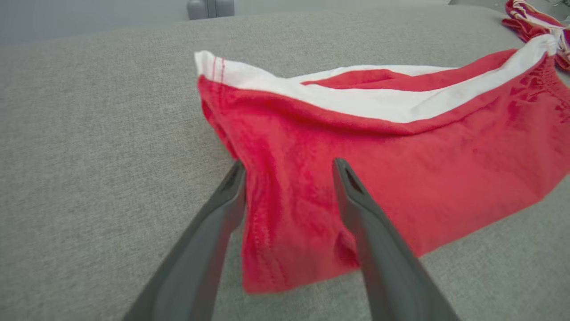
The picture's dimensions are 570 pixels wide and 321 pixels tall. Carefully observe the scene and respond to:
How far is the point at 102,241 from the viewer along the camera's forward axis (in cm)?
11.1

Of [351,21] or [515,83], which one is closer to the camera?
[515,83]

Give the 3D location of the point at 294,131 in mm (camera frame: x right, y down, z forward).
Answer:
(6, -14, 136)

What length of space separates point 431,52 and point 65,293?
375 mm

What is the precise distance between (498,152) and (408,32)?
0.20 m

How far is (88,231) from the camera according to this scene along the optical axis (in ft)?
0.37

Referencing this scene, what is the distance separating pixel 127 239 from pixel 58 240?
0.116 ft

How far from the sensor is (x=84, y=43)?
0.19 m

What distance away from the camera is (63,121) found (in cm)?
14.1

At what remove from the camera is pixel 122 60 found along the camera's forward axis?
0.587ft

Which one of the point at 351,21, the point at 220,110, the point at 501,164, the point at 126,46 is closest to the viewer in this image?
the point at 220,110

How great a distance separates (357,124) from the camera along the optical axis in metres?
0.14

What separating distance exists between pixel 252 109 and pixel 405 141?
107 mm

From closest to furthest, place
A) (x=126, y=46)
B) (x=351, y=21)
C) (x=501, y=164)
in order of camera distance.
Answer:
(x=501, y=164)
(x=126, y=46)
(x=351, y=21)

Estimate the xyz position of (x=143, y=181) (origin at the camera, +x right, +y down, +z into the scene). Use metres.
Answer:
(-0.085, 0.017, 0.129)

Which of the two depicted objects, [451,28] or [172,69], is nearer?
[172,69]

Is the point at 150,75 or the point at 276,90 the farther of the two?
the point at 150,75

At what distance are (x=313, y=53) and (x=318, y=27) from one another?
0.193 ft

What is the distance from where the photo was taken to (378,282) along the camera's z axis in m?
0.06

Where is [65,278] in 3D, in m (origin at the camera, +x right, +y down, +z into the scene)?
(-0.109, 0.062, 0.101)

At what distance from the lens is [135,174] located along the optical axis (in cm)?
13.0

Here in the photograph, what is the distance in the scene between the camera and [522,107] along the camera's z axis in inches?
7.03

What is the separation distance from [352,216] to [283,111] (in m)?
0.08
